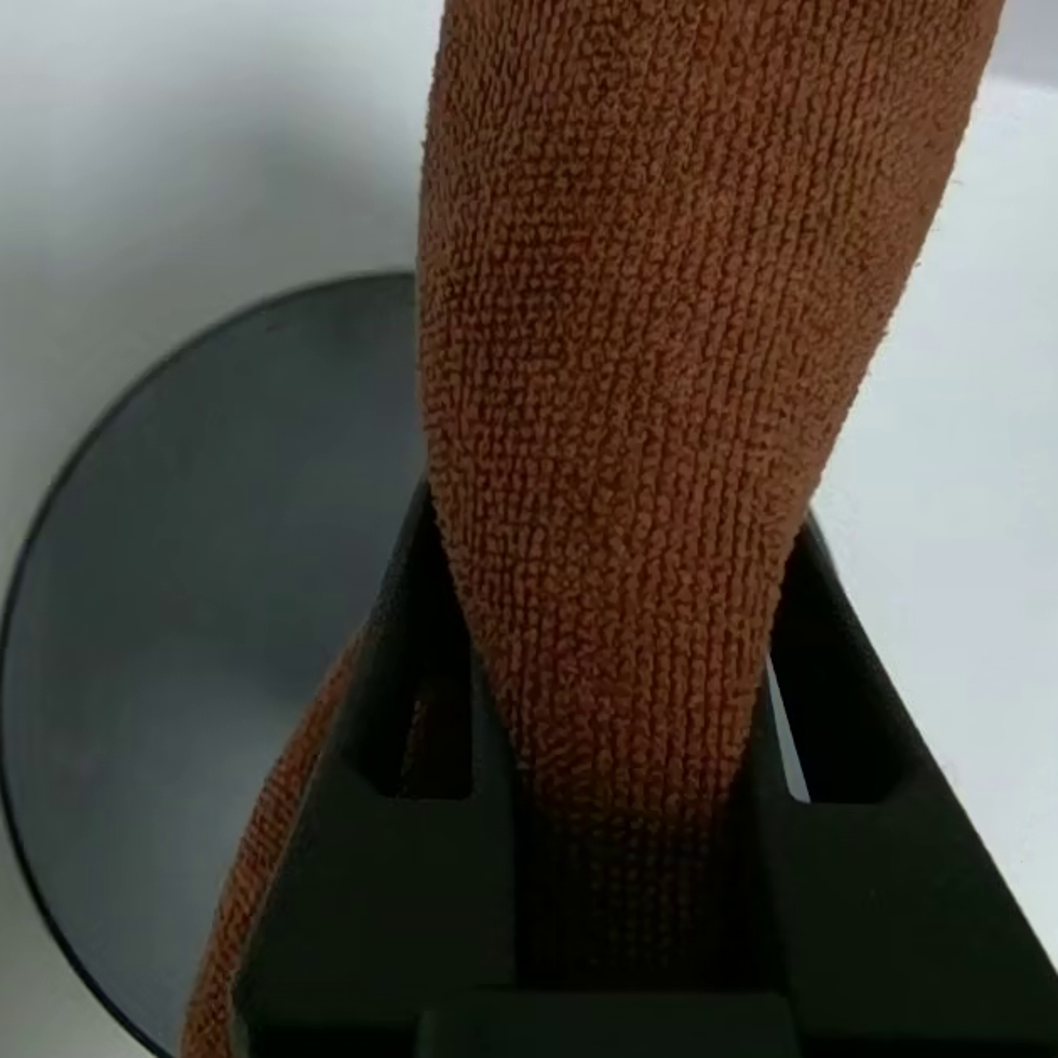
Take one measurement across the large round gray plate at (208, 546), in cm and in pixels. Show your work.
Actual size ~ 17.8 cm
Edge pixels: (47, 920), (324, 286)
Apparent size = sqrt((324 - 47)**2 + (920 - 286)**2) = 692 px
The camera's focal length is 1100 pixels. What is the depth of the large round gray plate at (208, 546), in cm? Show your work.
Depth = focal length * actual size / apparent size = 1100 * 17.8 / 692 = 28.3 cm
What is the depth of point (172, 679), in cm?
28.2
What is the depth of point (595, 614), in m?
0.088
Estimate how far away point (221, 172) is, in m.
0.334
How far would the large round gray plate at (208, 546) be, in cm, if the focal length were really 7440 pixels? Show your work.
Depth = focal length * actual size / apparent size = 7440 * 17.8 / 692 = 191.4 cm
